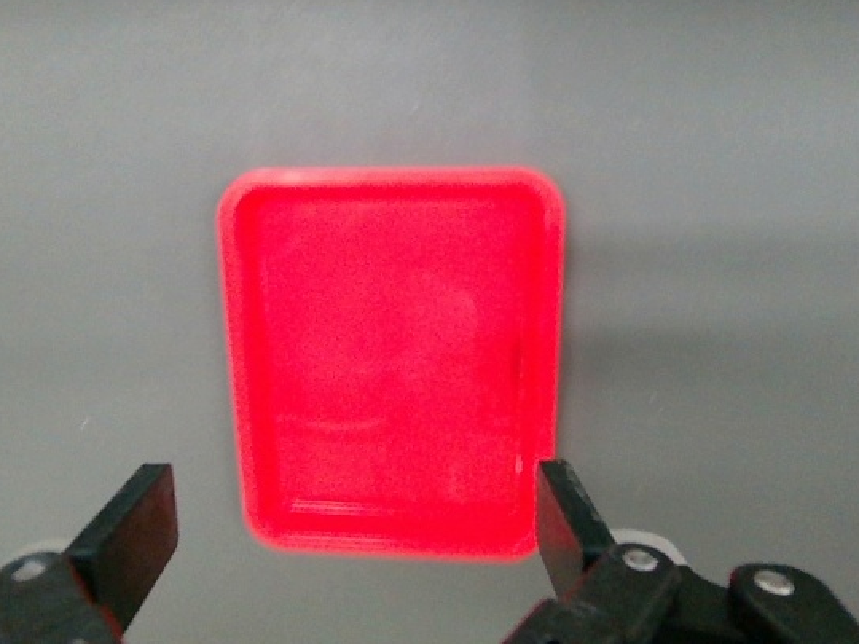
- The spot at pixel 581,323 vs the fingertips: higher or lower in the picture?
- Higher.
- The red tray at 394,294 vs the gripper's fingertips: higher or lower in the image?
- Higher.
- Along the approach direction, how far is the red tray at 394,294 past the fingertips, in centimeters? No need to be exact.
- ~35 cm.
